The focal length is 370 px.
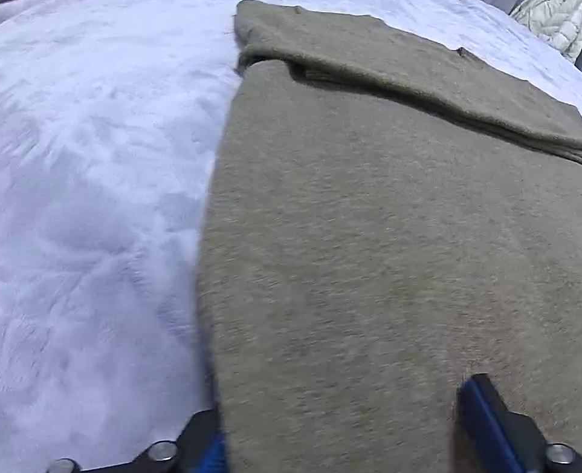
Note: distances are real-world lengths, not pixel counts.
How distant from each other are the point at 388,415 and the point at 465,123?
24.3 cm

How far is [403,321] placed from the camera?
0.381ft

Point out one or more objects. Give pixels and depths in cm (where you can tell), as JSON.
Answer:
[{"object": "sweater", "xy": [420, 244], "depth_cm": 14.4}, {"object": "bed", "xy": [27, 232]}]

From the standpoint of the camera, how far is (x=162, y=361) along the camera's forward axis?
0.329 ft

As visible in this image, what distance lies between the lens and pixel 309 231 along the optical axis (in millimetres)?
139

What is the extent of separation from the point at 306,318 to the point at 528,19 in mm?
2288

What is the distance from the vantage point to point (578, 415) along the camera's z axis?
0.10 meters

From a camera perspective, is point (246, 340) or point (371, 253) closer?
point (246, 340)

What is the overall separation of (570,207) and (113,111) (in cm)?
28.8

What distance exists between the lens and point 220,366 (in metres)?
0.10

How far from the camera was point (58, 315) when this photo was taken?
0.330 ft

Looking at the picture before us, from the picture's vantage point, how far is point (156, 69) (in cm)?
22.1

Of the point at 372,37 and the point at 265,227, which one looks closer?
the point at 265,227

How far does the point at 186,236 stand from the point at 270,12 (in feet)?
0.98

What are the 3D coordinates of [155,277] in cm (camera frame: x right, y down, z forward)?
(-4.6, 1.2, 11.8)

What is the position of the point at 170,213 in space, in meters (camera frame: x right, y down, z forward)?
(-0.047, -0.010, 0.138)

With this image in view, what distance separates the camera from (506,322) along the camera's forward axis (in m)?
0.12

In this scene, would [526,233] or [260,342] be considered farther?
[526,233]
